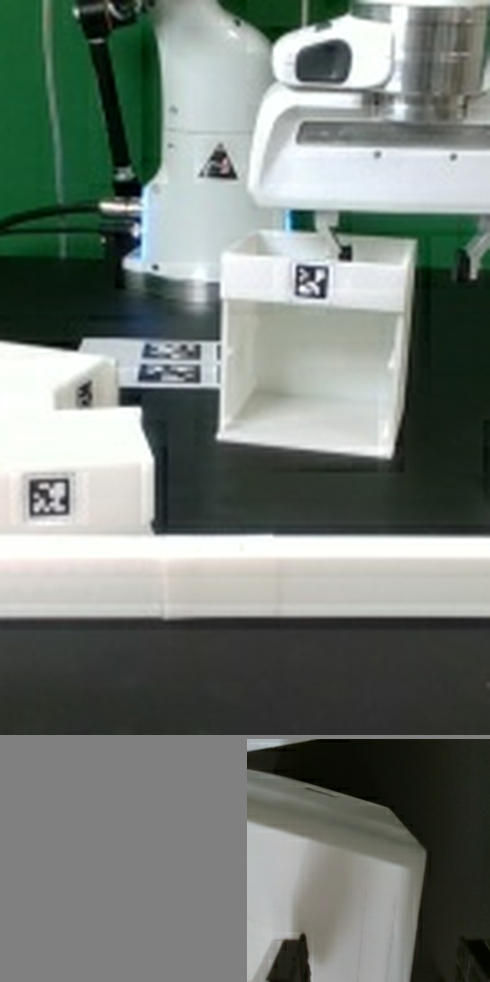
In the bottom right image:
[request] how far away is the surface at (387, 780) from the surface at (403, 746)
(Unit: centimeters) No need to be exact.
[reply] Just about 2 cm.
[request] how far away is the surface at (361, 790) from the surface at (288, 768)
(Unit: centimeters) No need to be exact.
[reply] Just about 7 cm.
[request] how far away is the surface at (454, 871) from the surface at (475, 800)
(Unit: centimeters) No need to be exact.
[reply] Just about 4 cm.
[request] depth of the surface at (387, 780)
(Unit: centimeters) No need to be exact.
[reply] Roughly 17 cm from the viewpoint.
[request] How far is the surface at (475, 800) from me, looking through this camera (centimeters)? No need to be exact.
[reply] Roughly 17 cm.
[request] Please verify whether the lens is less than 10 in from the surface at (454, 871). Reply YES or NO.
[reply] YES
